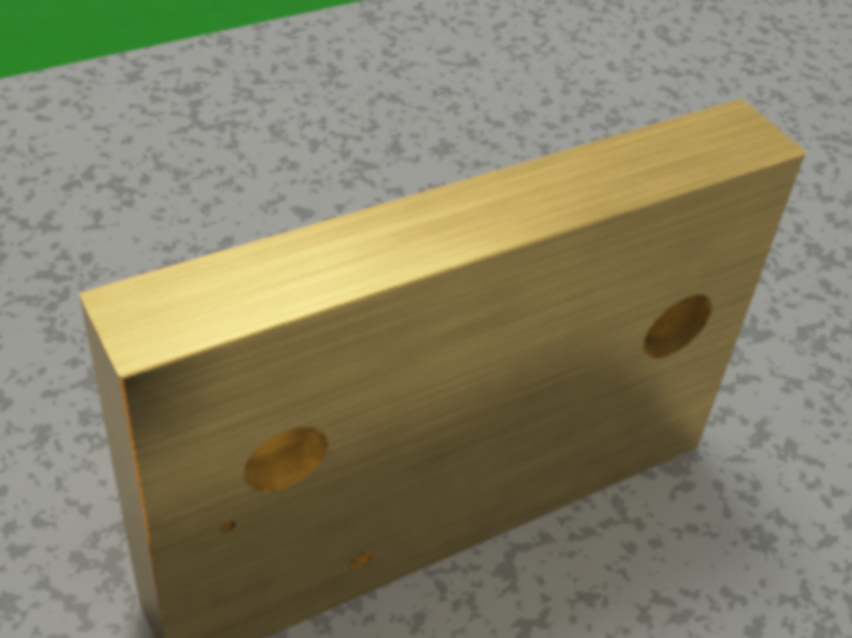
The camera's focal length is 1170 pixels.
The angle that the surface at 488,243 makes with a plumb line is 89 deg.
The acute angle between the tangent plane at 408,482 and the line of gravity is 0 deg.
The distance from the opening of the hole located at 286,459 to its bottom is 0.3 in.
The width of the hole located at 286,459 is 0.9 in.
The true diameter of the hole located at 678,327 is 1.0 in.
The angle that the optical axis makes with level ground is 45 deg.
